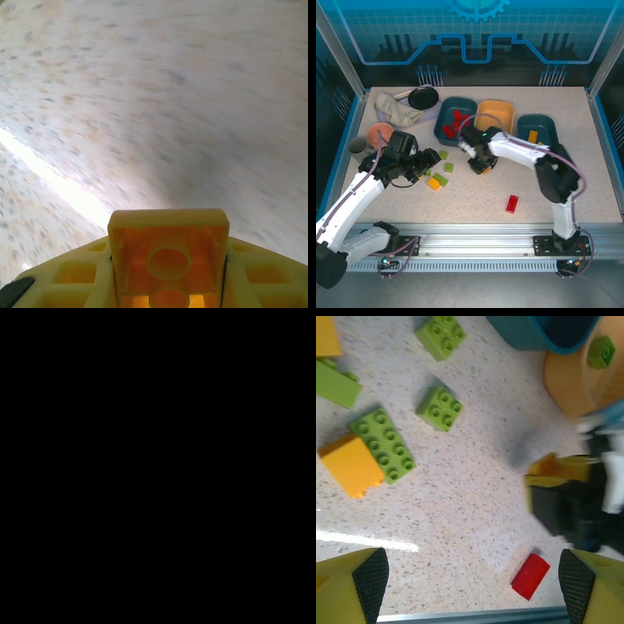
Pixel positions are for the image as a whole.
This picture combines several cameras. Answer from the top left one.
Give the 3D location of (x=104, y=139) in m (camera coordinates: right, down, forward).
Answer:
(-0.024, -0.007, 0.123)

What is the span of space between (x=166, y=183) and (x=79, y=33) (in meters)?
0.080

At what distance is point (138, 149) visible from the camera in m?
0.124

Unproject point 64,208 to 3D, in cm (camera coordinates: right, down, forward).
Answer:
(-4.7, 2.9, 13.4)

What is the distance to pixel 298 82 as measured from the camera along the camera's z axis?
0.375ft

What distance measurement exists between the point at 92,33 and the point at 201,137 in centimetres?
6.8

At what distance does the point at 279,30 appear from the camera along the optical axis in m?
0.108

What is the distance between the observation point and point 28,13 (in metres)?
0.108

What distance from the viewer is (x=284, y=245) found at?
0.139 meters

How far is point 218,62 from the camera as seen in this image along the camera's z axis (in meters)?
0.112

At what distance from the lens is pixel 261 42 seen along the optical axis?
0.110 meters

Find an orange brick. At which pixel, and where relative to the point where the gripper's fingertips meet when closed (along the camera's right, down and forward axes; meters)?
(169,247), offset (-0.002, -0.011, -0.026)

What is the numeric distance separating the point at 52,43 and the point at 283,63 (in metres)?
0.104

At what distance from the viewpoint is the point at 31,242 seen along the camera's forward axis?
0.459 feet

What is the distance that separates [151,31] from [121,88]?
0.090ft
